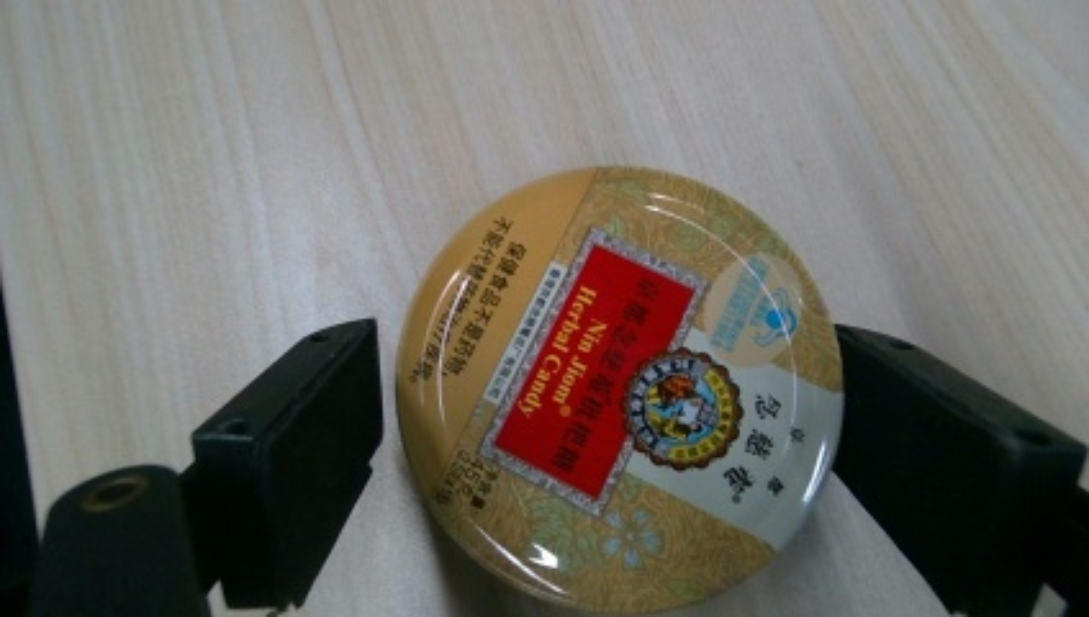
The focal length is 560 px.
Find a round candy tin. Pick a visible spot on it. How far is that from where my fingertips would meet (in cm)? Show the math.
Where the fingertips would meet: at (587, 351), depth ≈ 11.2 cm
Round candy tin: at (622, 389), depth ≈ 8.7 cm
Forward = object depth − fingertip depth = 8.7 − 11.2 = -2.5 cm
Right of the fingertips ≈ 0.4 cm
Down from the fingertips ≈ 0.4 cm
Total distance = √(forward² + right² + down²) = √((-2.5)² + 0.4² + 0.4²) = 2.6 cm
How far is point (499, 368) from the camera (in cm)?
8.9
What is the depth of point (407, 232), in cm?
11.9
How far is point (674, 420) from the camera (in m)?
0.09
